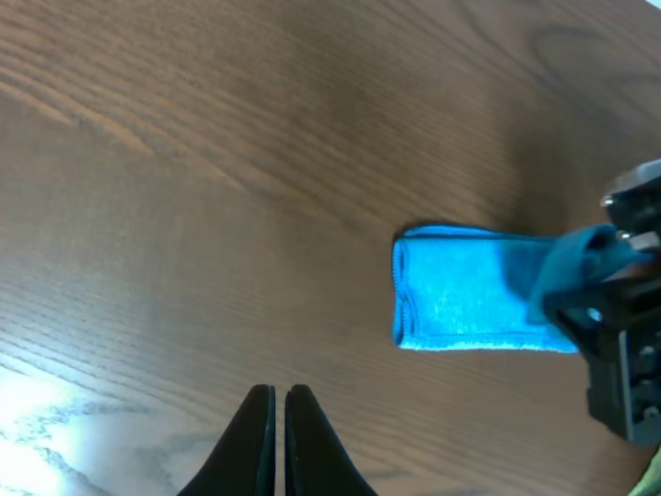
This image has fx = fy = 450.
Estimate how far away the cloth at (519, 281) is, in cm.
41.0
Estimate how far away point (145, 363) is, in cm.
33.3
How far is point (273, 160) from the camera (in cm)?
36.5
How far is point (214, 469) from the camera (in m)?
0.060
